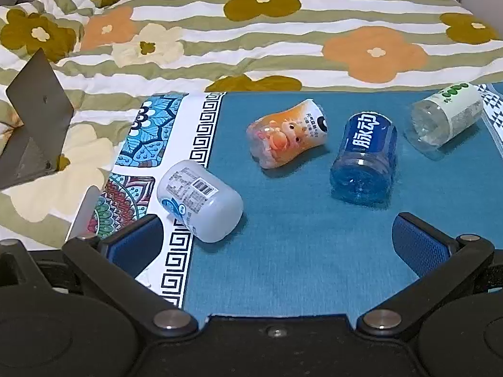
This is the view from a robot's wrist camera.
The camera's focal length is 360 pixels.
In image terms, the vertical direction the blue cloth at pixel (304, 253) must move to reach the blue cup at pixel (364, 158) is up.
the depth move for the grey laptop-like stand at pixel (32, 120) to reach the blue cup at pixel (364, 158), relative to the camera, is closer
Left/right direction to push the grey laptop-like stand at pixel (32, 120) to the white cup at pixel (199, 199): right.
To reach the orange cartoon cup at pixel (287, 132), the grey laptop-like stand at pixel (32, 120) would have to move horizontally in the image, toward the right.
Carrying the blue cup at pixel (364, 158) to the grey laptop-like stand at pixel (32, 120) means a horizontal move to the left in the frame.
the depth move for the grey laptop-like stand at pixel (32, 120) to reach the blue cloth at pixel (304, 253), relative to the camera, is closer
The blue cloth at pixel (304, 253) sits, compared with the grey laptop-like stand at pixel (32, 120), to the right in the photo.
